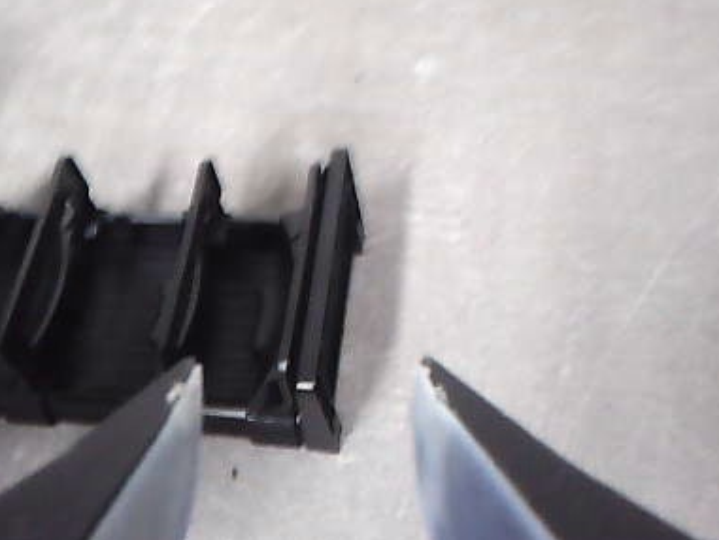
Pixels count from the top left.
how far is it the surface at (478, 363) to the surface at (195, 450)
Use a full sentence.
Measured in 3D, the distance from the surface at (478, 363) to the surface at (195, 450) is 303 millimetres.

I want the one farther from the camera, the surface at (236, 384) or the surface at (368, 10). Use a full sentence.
Between the surface at (236, 384) and the surface at (368, 10), the object deeper in the scene is the surface at (368, 10).

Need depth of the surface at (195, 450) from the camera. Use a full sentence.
The distance between the lens and the surface at (195, 450) is 125 millimetres.

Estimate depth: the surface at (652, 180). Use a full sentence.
Relative to the camera, the surface at (652, 180) sits at a depth of 453 millimetres.

